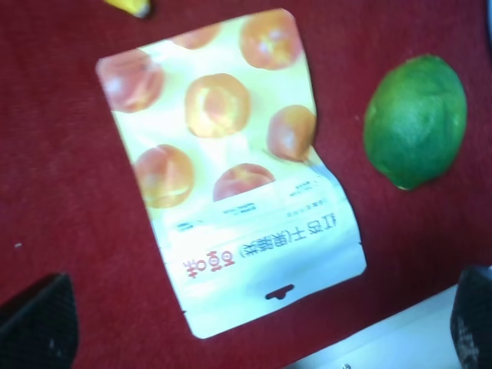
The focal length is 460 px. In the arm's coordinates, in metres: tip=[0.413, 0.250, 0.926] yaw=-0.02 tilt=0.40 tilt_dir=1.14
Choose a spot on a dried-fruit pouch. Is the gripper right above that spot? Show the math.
Dried-fruit pouch: at (254, 221)
Spot straight below the gripper: (207, 222)
Error right in the picture ≈ 0.032 m
Error up in the picture ≈ 0.001 m
Picture right, in the arm's axes = (cos(yaw), sin(yaw)) = (cos(-0.02), sin(-0.02)) = (1.000, -0.020)
Picture up, in the arm's axes = (-sin(yaw), cos(yaw)) = (0.020, 1.000)
Move = error right × picture right + error up × picture up = 0.032 × (1.000, -0.020) + 0.001 × (0.020, 1.000) = (0.032, 0.000) m
New position = tip + move = (0.413, 0.250) + (0.032, 0.000) = (0.445, 0.250) m
Length of the move = √(0.032² + 0.000²) = 0.032 m
Lined up (within 0.02 m)? 0.032 ≥ 0.02, so no
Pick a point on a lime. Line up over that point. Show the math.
Lime: at (416, 114)
Spot straight below the gripper: (207, 222)
Error right in the picture ≈ 0.126 m
Error up in the picture ≈ 0.068 m
Picture right, in the arm's axes = (cos(yaw), sin(yaw)) = (cos(-0.02), sin(-0.02)) = (1.000, -0.020)
Picture up, in the arm's axes = (-sin(yaw), cos(yaw)) = (0.020, 1.000)
Move = error right × picture right + error up × picture up = 0.126 × (1.000, -0.020) + 0.068 × (0.020, 1.000) = (0.127, 0.065) m
New position = tip + move = (0.413, 0.250) + (0.127, 0.065) = (0.540, 0.315) m
Length of the move = √(0.127² + 0.065²) = 0.143 m
Already lined up (within 0.02 m)? 0.143 ≥ 0.02, so no
